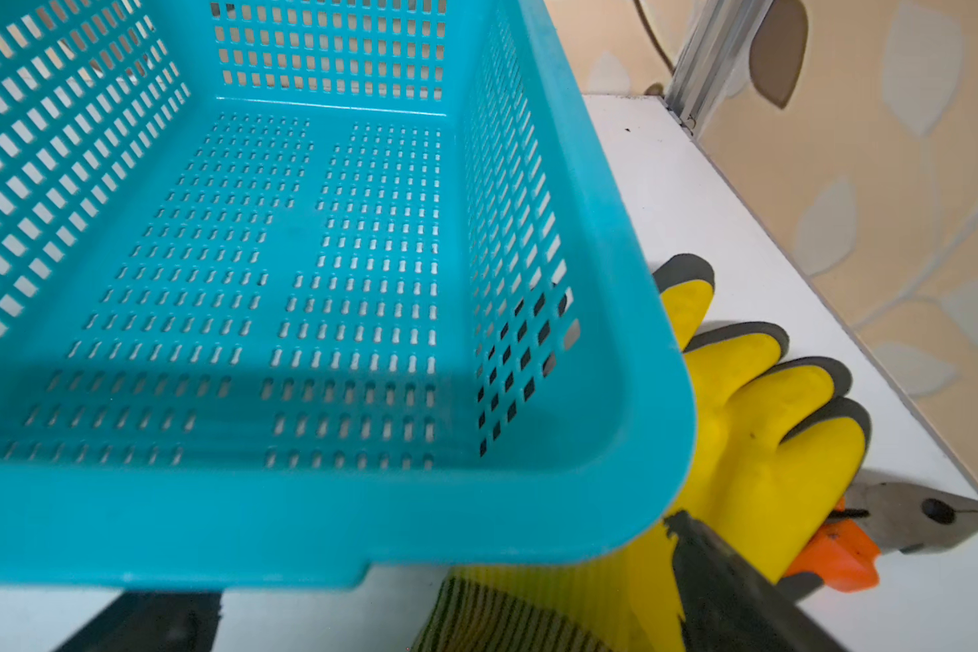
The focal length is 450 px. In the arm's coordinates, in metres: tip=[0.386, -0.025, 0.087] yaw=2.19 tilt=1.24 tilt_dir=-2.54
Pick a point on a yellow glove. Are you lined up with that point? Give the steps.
Yellow glove: pixel (759, 432)
Where the gripper would land if lowered vertically: (445, 552)
Error right in the picture: about 0.127 m
Error up in the picture: about 0.059 m
Picture right, in the arm's axes = (cos(yaw), sin(yaw)) = (cos(2.19), sin(2.19)) = (-0.580, 0.814)
Picture up, in the arm's axes = (-sin(yaw), cos(yaw)) = (-0.814, -0.580)
Move = error right * picture right + error up * picture up = 0.127 * (-0.580, 0.814) + 0.059 * (-0.814, -0.580) = (-0.122, 0.069) m
Goal = tip + move = (0.386, -0.025) + (-0.122, 0.069) = (0.264, 0.044) m
Distance to move = sqrt((-0.122)^2 + 0.069^2) = 0.140 m
Lined up (within 0.02 m)? 0.140 >= 0.02, so no
